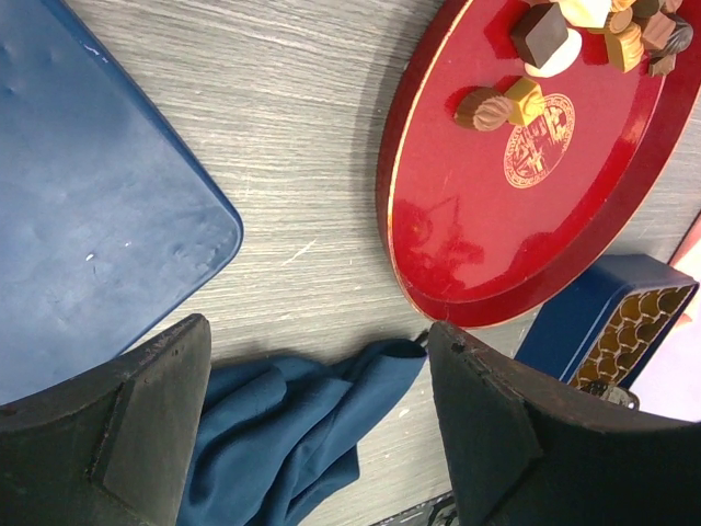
1. Check which of pixel (364,39) and pixel (342,339) is farther from the camera. Tell me briefly.
Pixel (342,339).
2. How far is the gold emblem at (538,140) from me, looking through this camera? Answer in a sentence.
The camera is 34.9 cm from the gold emblem at (538,140).
3. Pick the nearer of pixel (299,161) and pixel (180,77). Answer in a sentence.
That's pixel (180,77).
4. Tell me if pixel (533,335) is beyond 24 cm from the camera. Yes or no?
yes
5. What is the distance between the camera and pixel (319,90)? Answer in a sentence.
It's about 24.2 cm away.
6. What depth would a depth sensor at the camera report for pixel (139,24)? Answer in a sentence.
The camera is 18.4 cm from pixel (139,24).
